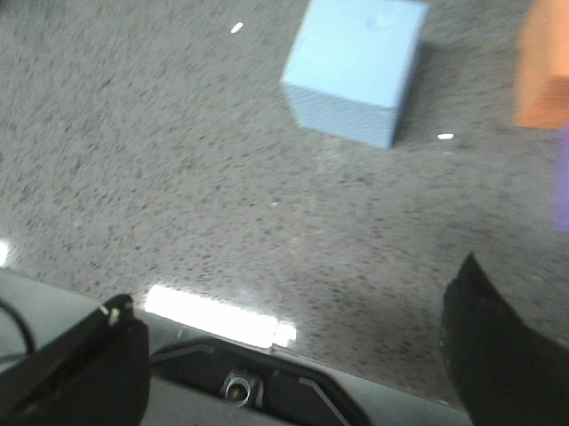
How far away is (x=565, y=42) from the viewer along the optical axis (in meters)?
0.210

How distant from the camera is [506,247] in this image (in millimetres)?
246

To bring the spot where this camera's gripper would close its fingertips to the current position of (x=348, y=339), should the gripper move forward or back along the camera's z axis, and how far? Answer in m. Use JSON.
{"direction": "forward", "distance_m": 0.134}

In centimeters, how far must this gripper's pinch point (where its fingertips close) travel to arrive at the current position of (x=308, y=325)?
14.6

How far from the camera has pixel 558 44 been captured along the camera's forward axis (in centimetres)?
21.0

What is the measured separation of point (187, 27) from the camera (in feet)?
1.048

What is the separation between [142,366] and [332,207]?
17.4 centimetres

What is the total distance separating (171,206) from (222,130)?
0.062 metres

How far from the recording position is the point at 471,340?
0.098m

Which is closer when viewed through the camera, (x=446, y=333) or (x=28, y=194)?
(x=446, y=333)

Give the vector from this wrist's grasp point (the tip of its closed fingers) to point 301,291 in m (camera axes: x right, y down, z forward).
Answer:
(0.009, 0.021, 0.145)

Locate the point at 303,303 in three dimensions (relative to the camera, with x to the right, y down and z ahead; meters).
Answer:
(0.013, 0.060, 0.260)

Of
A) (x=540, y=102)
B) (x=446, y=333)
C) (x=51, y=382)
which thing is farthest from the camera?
(x=540, y=102)

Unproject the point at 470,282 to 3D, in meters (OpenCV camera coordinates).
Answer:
(0.048, 0.020, 0.113)

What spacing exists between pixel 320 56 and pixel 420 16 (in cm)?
5.4

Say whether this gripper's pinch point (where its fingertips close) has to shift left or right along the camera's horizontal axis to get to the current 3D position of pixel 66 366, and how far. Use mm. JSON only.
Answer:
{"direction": "left", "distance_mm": 42}

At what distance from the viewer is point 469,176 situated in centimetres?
25.9

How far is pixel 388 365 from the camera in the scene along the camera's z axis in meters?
0.243

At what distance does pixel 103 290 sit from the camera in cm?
28.6

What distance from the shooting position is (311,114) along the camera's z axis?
10.25 inches

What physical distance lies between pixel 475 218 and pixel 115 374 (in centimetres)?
21.5

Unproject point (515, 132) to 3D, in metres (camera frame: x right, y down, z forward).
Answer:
(0.137, -0.041, 0.260)

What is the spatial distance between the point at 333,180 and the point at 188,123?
109mm

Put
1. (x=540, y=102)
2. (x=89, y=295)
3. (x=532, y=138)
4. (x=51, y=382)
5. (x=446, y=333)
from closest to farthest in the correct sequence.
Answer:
(x=51, y=382)
(x=446, y=333)
(x=540, y=102)
(x=532, y=138)
(x=89, y=295)

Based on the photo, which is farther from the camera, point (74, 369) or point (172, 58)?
point (172, 58)

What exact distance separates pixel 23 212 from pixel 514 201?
32.0 centimetres

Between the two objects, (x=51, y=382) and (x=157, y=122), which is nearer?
(x=51, y=382)
